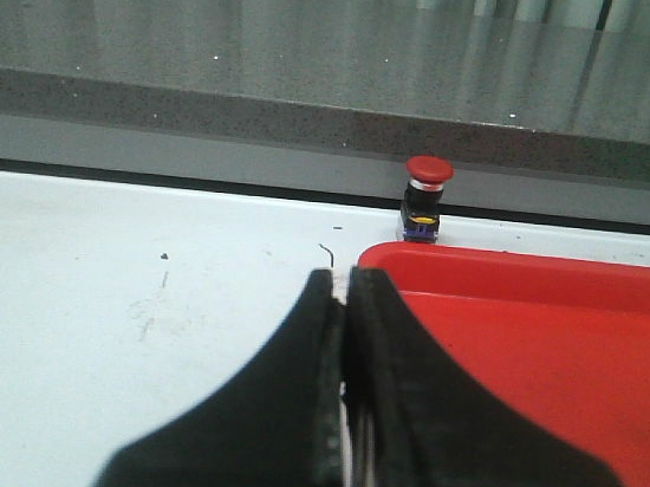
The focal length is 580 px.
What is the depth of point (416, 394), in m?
0.074
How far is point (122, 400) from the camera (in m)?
0.319
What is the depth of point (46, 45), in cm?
57.8
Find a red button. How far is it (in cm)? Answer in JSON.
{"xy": [429, 169], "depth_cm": 46.4}
